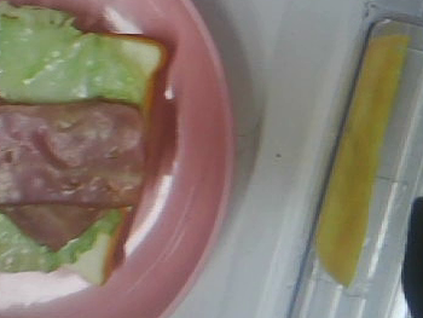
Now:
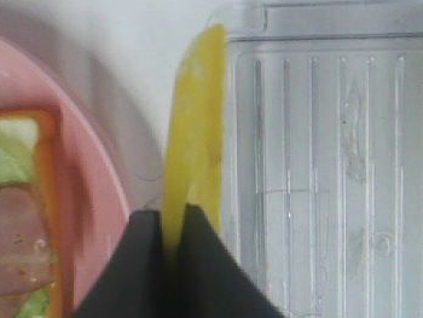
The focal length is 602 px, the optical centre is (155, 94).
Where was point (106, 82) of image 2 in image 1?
[224, 33]
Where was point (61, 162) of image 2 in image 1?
[164, 96]
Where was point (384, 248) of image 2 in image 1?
out of view
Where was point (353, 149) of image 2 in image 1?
out of view
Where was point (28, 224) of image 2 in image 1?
[128, 143]
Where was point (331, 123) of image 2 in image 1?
out of view
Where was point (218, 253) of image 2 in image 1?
on the gripper
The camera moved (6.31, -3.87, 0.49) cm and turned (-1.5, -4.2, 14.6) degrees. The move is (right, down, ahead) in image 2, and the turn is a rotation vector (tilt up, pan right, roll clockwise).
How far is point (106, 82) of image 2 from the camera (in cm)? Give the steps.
Same point in image 1: (224, 33)
Lens distortion: small
Without the rotation = (224, 33) rotated by (1.5, 4.2, -14.6) degrees = (249, -5)
Disparity in x = 249 − 106 = 143 px
Pixels from centre = 249 − 155 = 94 px
Depth = (focal length × move right − pixels from centre × move ahead) ÷ disparity = (602 × 6.31 − 94 × 0.49) ÷ 143 = (3798.62 − 46.06) ÷ 143 = 3752.56 ÷ 143 = 26.2 cm
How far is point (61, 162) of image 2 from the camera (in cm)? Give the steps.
Same point in image 1: (164, 96)
Lens distortion: small
Without the rotation = (164, 96) rotated by (1.5, 4.2, -14.6) degrees = (206, 72)
Disparity in x = 206 − 61 = 145 px
Pixels from centre = 206 − 155 = 51 px
Depth = (focal length × move right − pixels from centre × move ahead) ÷ disparity = (602 × 6.31 − 51 × 0.49) ÷ 145 = (3798.62 − 24.99) ÷ 145 = 3773.63 ÷ 145 = 26.0 cm
